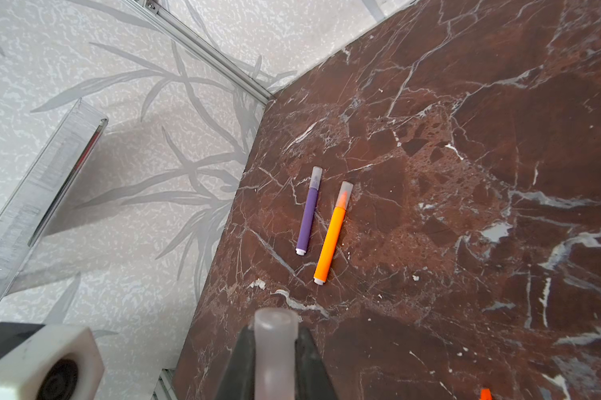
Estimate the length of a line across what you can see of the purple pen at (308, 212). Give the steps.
Physical size ≈ 13.8 cm
Endpoints: (300, 255), (318, 167)
Size in pixels = sqrt((318 - 300)^2 + (255 - 167)^2) = 90 px
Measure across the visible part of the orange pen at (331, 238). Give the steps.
Physical size ≈ 13.5 cm
Endpoints: (318, 284), (348, 182)
Size in pixels = sqrt((348 - 318)^2 + (284 - 182)^2) = 106 px
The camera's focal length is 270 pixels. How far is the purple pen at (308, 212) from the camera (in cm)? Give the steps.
Depth = focal length * physical size / size in pixels = 270 * 13.8 / 90 = 41.4 cm
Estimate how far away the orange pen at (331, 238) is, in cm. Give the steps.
Depth = focal length * physical size / size in pixels = 270 * 13.5 / 106 = 34.4 cm
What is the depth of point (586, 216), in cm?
19.2
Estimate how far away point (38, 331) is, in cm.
10.9
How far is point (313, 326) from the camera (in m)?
0.34
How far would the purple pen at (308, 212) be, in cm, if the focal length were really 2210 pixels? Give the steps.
Depth = focal length * physical size / size in pixels = 2210 * 13.8 / 90 = 338.9 cm
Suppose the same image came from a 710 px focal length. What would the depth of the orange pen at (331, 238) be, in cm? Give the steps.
Depth = focal length * physical size / size in pixels = 710 * 13.5 / 106 = 90.4 cm
